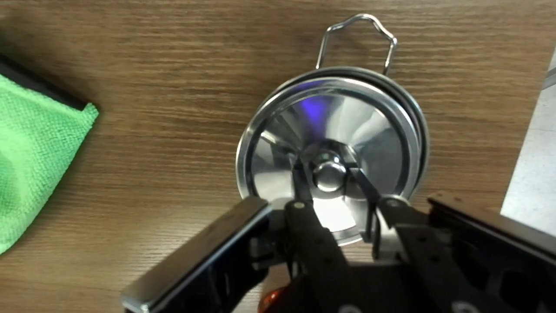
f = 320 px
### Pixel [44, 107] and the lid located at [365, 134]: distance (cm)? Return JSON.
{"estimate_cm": 18.2}

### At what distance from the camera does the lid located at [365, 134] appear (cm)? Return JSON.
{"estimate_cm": 16.8}

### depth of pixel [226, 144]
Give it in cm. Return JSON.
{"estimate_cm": 21.2}

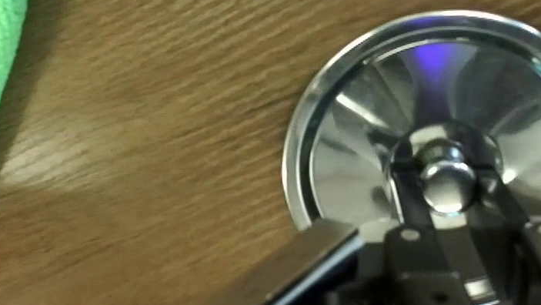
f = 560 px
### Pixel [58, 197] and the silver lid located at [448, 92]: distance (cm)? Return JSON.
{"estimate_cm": 13.1}

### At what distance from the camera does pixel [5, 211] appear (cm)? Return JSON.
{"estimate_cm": 20.4}

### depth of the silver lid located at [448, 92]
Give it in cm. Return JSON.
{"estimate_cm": 15.8}

